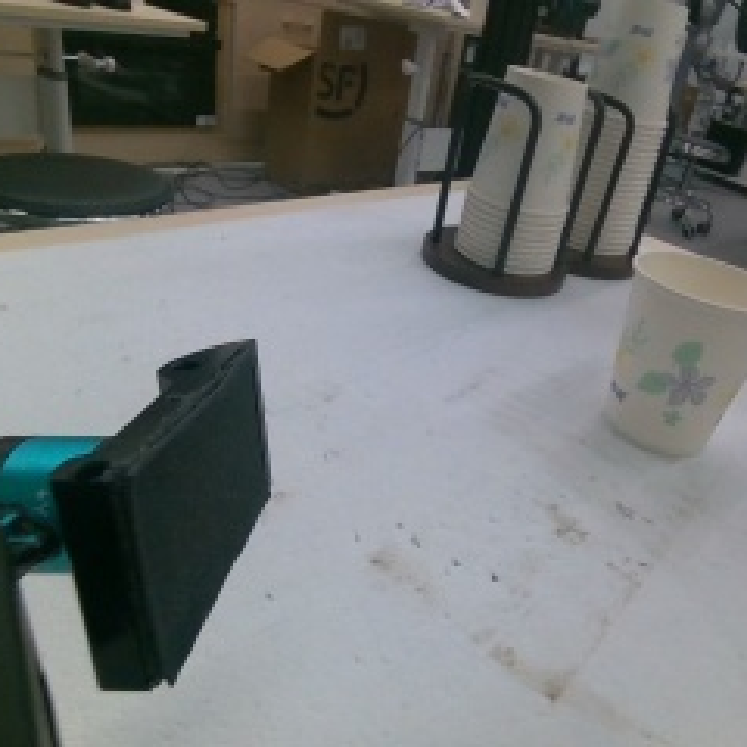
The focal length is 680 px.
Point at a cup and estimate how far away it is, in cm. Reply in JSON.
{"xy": [704, 315], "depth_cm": 28.0}
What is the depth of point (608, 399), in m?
0.336
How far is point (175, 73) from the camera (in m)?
2.499
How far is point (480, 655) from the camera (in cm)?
20.2
